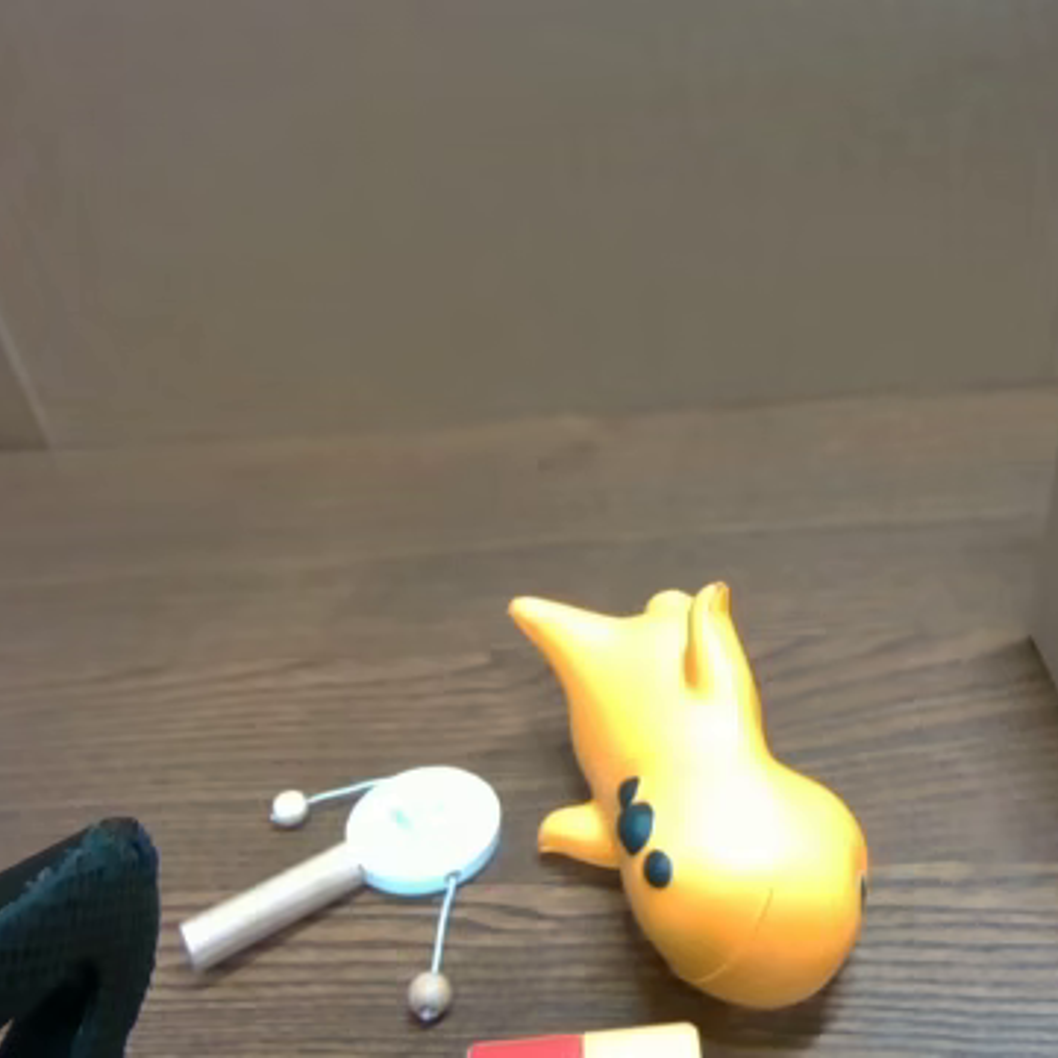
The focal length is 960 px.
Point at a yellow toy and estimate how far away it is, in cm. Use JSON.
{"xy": [727, 836], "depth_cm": 23.6}
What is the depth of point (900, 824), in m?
0.310
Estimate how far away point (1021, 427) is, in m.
0.552
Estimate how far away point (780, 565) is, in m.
0.446
